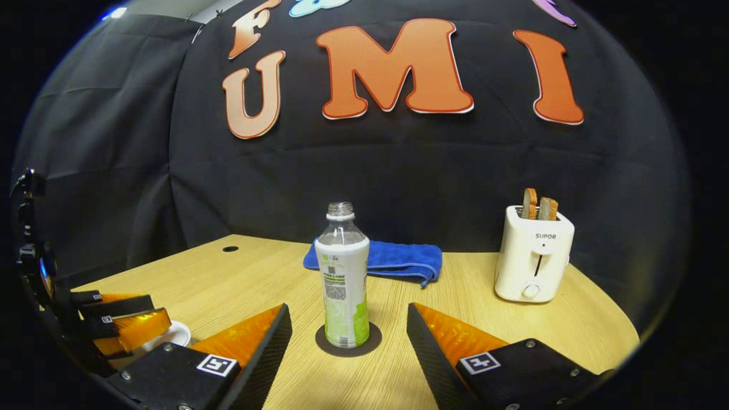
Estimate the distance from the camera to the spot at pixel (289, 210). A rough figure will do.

Approximately 67 centimeters.

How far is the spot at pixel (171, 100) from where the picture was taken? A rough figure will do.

Approximately 65 centimeters.

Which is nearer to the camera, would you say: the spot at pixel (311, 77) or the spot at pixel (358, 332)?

The spot at pixel (358, 332).

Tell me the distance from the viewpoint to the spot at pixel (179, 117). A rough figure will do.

Approximately 67 centimeters.

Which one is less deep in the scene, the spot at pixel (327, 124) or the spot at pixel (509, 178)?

The spot at pixel (509, 178).

